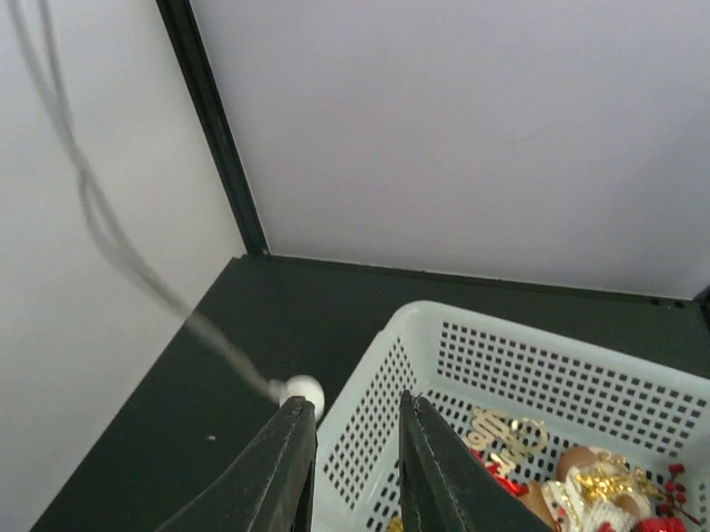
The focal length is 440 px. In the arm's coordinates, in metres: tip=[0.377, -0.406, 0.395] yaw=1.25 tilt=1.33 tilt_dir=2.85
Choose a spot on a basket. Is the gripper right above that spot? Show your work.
Basket: at (595, 396)
Going straight down, the gripper lands: below the image
Offset right in the image ≈ 0.194 m
Offset up in the image ≈ 0.206 m
Image right, in the arm's axes = (cos(yaw), sin(yaw)) = (cos(1.25), sin(1.25)) = (0.315, 0.949)
Image up, in the arm's axes = (-sin(yaw), cos(yaw)) = (-0.949, 0.315)
Move = offset right * image right + offset up * image up = 0.194 * (0.315, 0.949) + 0.206 * (-0.949, 0.315) = (-0.134, 0.249) m
New position = tip + move = (0.377, -0.406) + (-0.134, 0.249) = (0.243, -0.157) m
Length of the move = sqrt((-0.134)^2 + 0.249^2) = 0.283 m
Lined up (within 0.02 m)? 0.283 >= 0.02, so no
